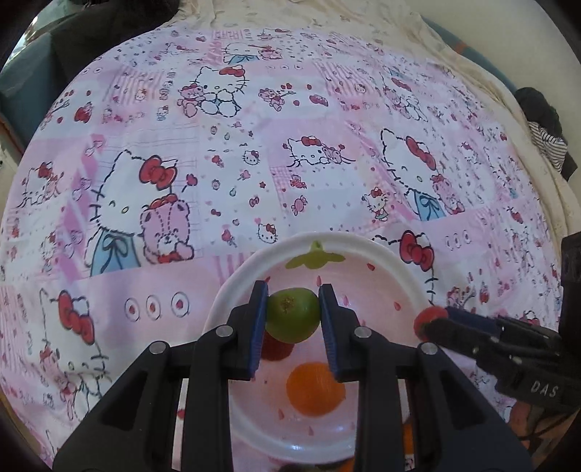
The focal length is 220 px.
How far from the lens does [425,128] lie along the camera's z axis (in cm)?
29.5

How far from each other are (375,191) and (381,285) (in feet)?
0.313

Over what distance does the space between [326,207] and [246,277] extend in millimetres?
97

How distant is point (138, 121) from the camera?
0.194 m

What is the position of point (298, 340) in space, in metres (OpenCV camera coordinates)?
(0.003, 0.059, 0.113)

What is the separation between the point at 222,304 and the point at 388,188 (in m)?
0.194

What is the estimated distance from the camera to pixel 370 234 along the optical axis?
20.0 cm

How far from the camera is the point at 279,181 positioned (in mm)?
205

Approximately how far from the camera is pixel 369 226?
203 millimetres

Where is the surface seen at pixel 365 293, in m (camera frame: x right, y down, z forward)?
(0.067, 0.055, 0.191)

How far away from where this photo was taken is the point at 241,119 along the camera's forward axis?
0.232 meters

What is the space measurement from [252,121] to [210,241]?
0.154m

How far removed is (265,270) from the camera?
0.545ft

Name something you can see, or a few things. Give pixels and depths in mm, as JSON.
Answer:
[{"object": "white plate", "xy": [381, 254], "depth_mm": 187}, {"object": "orange fruit", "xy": [315, 388], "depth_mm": 123}, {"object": "pink cartoon-print bedspread", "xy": [254, 163], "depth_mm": 209}, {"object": "strawberry", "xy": [276, 349], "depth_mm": 137}, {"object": "round green fruit", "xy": [292, 315], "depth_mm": 105}]

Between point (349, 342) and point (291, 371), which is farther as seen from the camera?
point (291, 371)

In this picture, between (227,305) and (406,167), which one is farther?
(406,167)

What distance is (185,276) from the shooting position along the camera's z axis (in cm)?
15.1

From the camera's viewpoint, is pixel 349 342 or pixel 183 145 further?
pixel 183 145
